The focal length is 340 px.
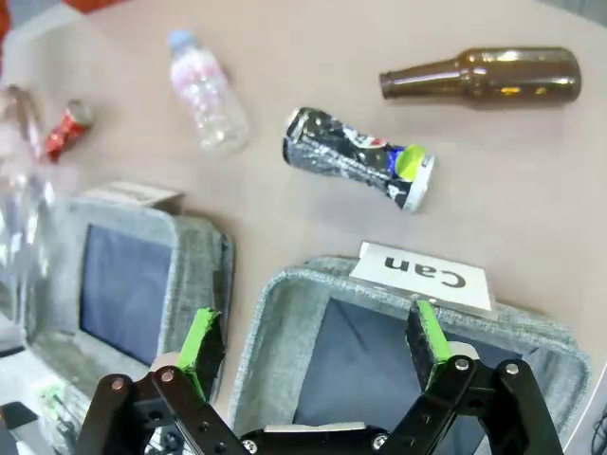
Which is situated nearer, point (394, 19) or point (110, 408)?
point (110, 408)

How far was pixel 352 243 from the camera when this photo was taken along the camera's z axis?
0.327 metres

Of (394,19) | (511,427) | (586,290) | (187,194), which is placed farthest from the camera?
(187,194)

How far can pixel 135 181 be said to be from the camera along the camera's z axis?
408 millimetres

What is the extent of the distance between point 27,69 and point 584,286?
103.8 cm

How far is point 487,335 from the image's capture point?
0.278 meters

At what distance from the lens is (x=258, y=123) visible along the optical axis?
0.355 metres

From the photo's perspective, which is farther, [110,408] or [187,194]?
[187,194]

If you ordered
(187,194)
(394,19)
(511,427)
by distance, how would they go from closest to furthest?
(511,427), (394,19), (187,194)

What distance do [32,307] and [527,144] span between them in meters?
0.637

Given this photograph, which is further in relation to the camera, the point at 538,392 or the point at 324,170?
the point at 324,170

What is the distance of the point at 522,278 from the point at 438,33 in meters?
0.259

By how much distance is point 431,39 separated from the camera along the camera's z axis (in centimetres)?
29.9

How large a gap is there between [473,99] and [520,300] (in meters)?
0.192

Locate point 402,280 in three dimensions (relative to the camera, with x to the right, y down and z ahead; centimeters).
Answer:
(7.5, 3.5, 25.5)

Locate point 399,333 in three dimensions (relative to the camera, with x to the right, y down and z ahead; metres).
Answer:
(0.090, 0.093, 0.307)

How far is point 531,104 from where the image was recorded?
0.889 ft

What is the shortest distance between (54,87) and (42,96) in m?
0.048

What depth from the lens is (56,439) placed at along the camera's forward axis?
66.8cm

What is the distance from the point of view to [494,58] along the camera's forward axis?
0.790ft

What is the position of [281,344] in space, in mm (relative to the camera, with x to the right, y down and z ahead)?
(-23, 112, 335)

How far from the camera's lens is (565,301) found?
263mm

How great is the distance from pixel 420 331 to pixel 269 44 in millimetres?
353
